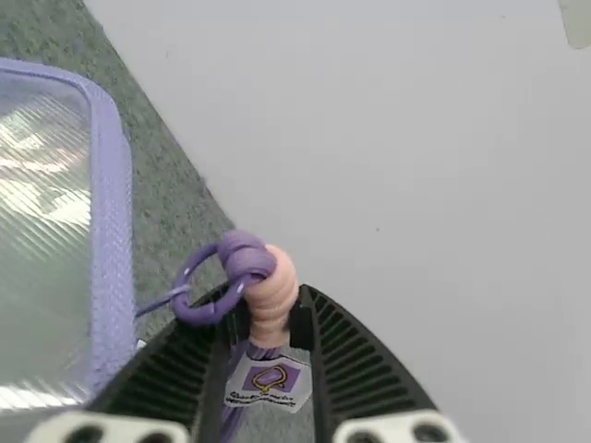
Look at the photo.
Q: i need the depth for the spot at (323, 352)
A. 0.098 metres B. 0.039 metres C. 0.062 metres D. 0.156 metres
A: A.
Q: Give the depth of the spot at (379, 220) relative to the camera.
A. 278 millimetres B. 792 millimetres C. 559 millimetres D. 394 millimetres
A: D.
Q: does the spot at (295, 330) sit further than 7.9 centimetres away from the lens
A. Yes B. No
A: A.
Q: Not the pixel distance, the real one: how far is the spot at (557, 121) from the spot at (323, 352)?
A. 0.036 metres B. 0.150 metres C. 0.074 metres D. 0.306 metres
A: D.
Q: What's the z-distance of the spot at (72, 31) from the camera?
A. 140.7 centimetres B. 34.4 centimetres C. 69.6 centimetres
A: B.
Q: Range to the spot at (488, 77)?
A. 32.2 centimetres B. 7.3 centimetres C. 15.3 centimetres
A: A.
